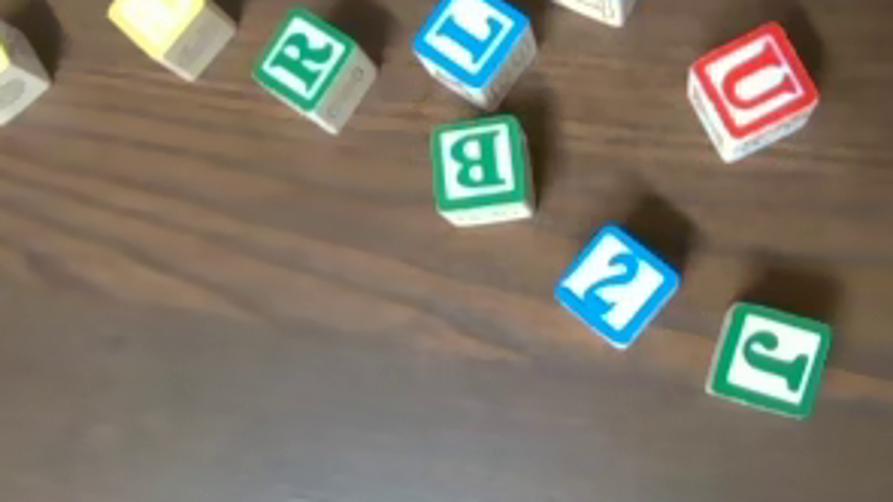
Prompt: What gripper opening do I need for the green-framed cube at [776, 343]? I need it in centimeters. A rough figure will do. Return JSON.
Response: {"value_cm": 3}

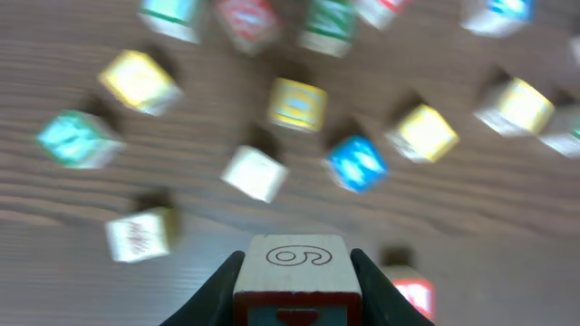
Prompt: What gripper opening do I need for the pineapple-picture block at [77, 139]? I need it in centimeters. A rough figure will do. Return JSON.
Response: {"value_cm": 5}

